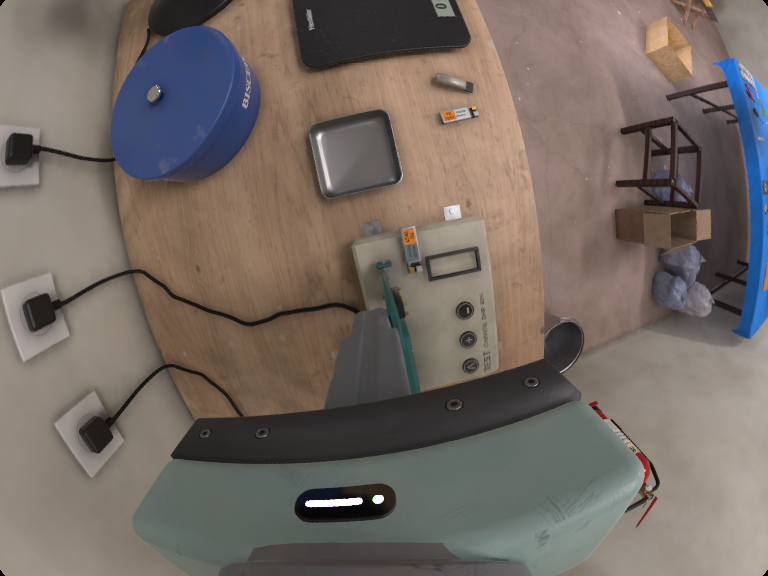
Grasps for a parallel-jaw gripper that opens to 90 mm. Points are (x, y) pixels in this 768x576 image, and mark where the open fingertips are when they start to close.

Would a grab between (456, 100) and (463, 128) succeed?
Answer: Yes

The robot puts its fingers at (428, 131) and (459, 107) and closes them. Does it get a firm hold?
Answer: No

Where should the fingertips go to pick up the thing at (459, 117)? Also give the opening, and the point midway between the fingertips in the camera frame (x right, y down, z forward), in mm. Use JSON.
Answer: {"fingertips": [[451, 102], [464, 129]], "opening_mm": 39, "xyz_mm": [92, -213, 304]}

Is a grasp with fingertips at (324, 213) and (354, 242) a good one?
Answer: No

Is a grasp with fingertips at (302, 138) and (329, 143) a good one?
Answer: Yes

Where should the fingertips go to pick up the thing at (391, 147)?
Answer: [[380, 149], [404, 145]]

